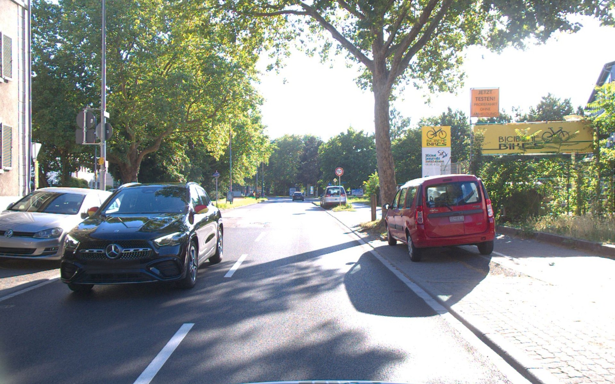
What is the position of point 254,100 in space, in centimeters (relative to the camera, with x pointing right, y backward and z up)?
(-475, -4231, 691)

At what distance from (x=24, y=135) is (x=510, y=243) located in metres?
16.1

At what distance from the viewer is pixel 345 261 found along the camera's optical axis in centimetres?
1062

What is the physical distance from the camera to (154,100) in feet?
122

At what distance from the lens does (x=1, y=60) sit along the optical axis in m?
16.7

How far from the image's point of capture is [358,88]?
23.4 metres

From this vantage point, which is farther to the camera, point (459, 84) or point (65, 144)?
point (65, 144)

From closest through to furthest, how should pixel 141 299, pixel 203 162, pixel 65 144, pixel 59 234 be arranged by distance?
pixel 141 299 < pixel 59 234 < pixel 65 144 < pixel 203 162

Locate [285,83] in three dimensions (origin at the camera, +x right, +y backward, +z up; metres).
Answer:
(-1.09, -21.09, 4.12)

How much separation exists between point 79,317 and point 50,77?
117 ft

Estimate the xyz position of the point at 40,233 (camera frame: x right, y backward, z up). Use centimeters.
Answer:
(-513, -976, -79)

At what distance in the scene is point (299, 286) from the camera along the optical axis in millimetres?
7933

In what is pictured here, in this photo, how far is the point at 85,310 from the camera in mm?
6563

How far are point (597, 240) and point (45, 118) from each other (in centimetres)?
3436

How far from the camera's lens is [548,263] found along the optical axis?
909 cm

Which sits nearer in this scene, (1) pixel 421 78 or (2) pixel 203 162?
(1) pixel 421 78

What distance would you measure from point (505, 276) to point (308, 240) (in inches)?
276

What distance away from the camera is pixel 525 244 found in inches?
468

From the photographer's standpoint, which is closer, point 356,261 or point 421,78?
point 356,261

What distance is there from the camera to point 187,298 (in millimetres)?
7046

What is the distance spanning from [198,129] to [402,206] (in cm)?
3772

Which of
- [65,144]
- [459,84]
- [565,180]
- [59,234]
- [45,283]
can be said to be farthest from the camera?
[65,144]

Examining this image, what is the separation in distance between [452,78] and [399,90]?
293 centimetres
